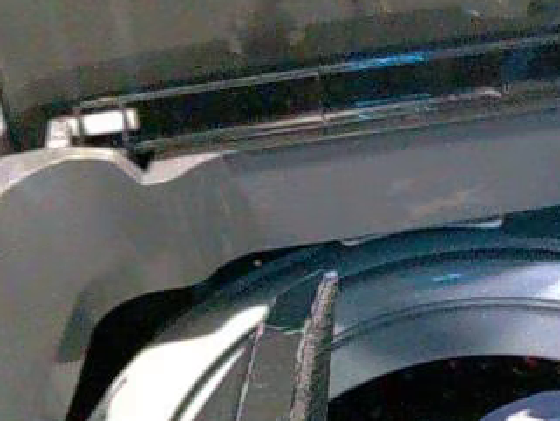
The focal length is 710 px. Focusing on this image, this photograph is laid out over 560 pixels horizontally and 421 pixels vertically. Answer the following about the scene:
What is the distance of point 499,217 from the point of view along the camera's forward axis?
41.3 cm

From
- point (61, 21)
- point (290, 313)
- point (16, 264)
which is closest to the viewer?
point (290, 313)

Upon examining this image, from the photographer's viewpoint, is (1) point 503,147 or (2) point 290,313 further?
(1) point 503,147

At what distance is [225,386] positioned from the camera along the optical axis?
8.2cm

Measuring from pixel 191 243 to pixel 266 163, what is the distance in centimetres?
6.0

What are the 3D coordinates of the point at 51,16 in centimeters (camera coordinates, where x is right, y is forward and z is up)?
(-11.2, 36.6, 9.6)

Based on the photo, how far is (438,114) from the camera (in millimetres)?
377

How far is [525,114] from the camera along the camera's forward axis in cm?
37.8

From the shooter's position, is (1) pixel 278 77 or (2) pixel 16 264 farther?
(1) pixel 278 77

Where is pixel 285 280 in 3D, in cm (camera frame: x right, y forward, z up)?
(0.4, 44.5, -4.3)

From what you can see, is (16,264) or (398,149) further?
(398,149)

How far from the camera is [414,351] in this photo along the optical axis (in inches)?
19.19

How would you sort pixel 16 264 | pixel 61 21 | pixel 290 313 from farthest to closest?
1. pixel 61 21
2. pixel 16 264
3. pixel 290 313

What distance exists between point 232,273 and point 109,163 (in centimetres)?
11.3

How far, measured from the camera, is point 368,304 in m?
0.468

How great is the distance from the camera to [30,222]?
13.39 inches

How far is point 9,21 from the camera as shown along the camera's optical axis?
0.363 m

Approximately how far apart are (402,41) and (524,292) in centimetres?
18.7

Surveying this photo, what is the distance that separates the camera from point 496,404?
1.585ft

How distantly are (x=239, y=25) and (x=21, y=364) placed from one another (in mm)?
198

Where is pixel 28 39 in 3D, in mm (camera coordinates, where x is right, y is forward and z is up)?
(-124, 368, 85)

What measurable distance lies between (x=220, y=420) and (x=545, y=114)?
0.345m

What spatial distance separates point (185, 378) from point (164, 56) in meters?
0.176
